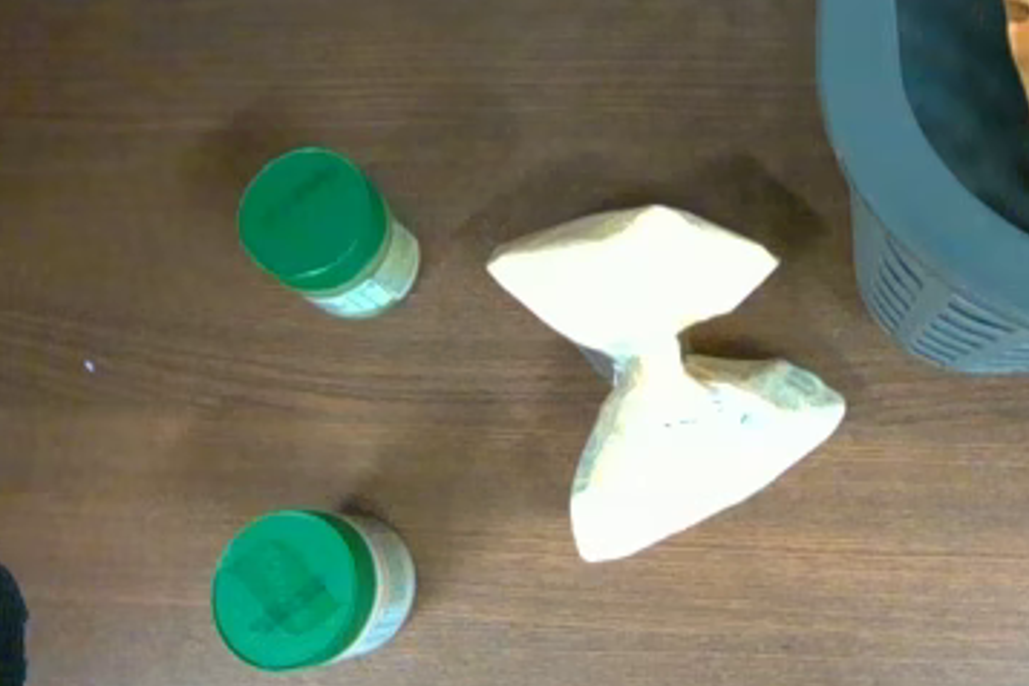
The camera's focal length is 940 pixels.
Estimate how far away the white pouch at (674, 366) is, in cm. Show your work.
True size ≈ 14.6 cm
Edge pixels: (623, 211), (722, 509)
Size in pixels = √((722 − 623)² + (509 − 211)²) = 314 px
Distance = focal length × true size ÷ size in pixels = 940 × 14.6 ÷ 314 = 43.7 cm
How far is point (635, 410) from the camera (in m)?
0.429
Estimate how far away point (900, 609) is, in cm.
43.9
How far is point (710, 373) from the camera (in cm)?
43.8
